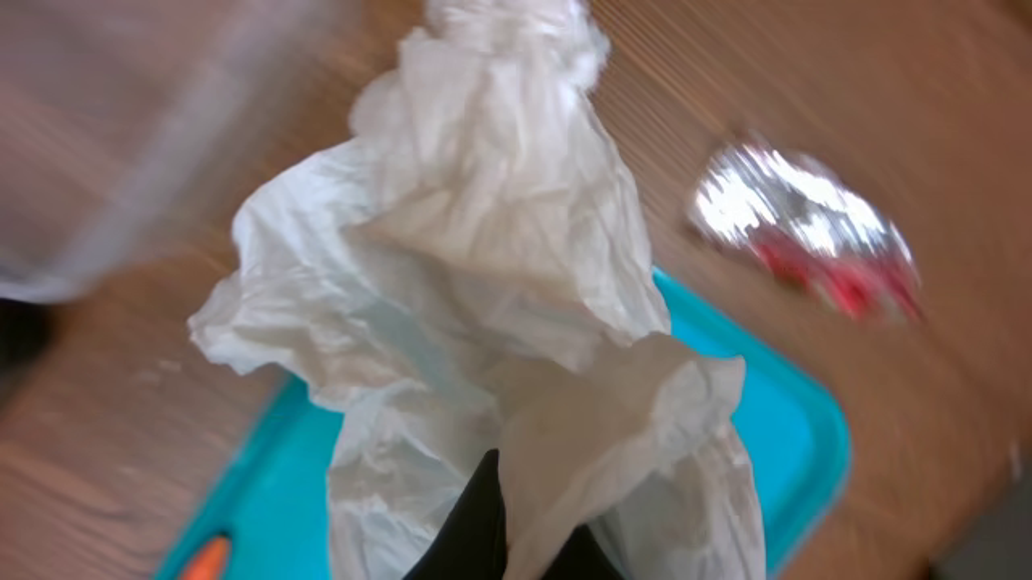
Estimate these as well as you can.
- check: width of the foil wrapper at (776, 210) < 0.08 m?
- Yes
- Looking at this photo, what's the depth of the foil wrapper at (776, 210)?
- Around 30.3 cm.
